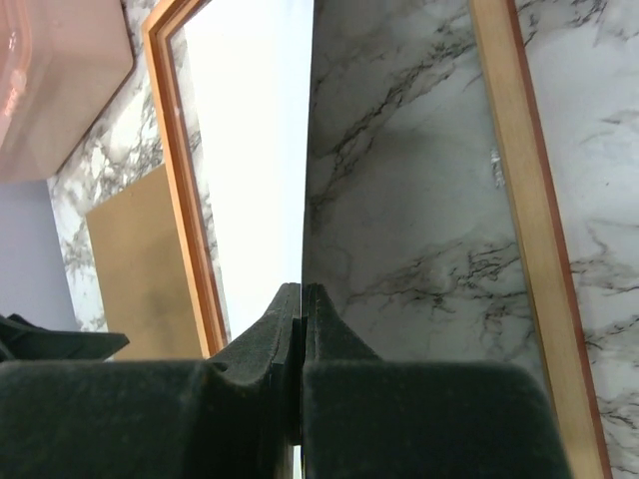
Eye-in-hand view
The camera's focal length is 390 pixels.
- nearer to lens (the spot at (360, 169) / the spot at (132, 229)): The spot at (360, 169)
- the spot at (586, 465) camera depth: 18.6 cm
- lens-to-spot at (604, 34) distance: 17.1 cm
